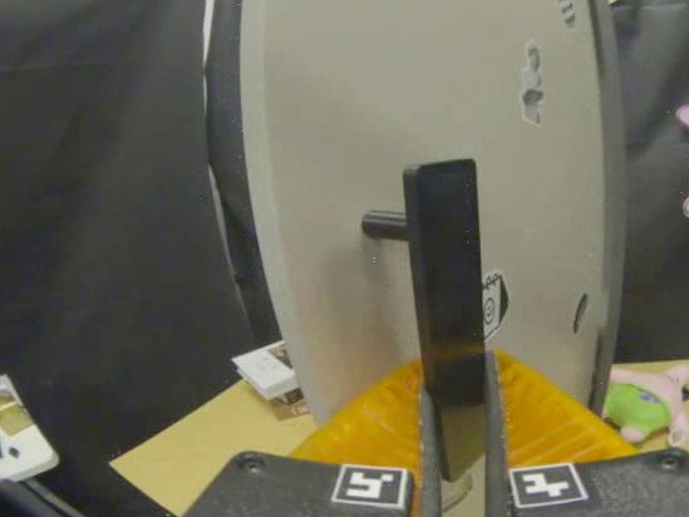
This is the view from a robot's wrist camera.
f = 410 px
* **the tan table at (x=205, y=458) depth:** 68 cm
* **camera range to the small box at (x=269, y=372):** 81 cm
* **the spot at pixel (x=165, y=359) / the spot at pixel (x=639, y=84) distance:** 155 cm
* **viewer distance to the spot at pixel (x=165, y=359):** 116 cm
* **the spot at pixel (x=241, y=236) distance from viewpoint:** 122 cm
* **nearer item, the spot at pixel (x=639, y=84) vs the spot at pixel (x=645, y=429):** The spot at pixel (x=645, y=429)
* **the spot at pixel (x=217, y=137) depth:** 117 cm
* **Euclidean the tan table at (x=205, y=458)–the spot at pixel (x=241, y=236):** 76 cm
